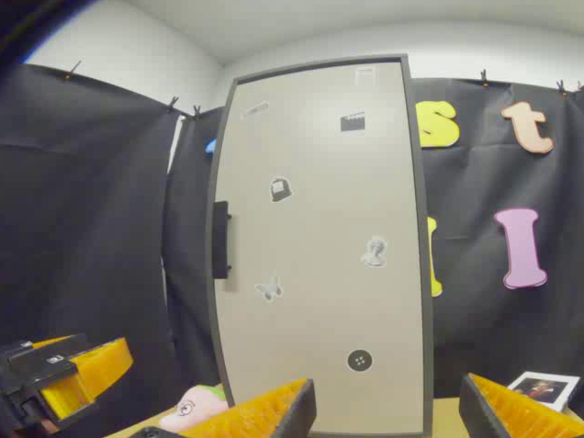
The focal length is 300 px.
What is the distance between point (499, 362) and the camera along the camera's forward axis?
70.5cm

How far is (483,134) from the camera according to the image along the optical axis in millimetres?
847

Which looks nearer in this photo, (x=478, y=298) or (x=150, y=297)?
(x=478, y=298)

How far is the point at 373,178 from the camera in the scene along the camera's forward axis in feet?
1.480

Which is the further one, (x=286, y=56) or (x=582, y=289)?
(x=286, y=56)

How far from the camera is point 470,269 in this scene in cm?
80.6

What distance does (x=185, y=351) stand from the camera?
3.841 feet

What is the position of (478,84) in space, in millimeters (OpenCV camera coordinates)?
(658, -654, 881)

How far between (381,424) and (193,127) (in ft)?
5.009

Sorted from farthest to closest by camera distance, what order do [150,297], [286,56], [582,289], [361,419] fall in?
[286,56] > [150,297] > [582,289] > [361,419]

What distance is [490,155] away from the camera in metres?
0.818

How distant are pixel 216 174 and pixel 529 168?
0.970 metres

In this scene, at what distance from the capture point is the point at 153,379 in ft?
3.284

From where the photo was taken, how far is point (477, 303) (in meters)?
0.777

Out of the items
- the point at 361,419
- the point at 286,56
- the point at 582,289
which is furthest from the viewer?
the point at 286,56

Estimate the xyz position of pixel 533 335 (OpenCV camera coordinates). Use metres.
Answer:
(0.813, 0.438, 0.673)

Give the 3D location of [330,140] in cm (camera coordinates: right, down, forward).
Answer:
(5.9, -15.8, 49.8)

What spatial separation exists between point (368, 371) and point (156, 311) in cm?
106.6

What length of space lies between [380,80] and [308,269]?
1.389ft

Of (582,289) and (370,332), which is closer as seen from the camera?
(370,332)

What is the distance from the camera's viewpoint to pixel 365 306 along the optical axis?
40.8 centimetres

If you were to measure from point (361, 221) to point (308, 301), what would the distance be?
16.4 centimetres

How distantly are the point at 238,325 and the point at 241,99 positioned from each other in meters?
0.522
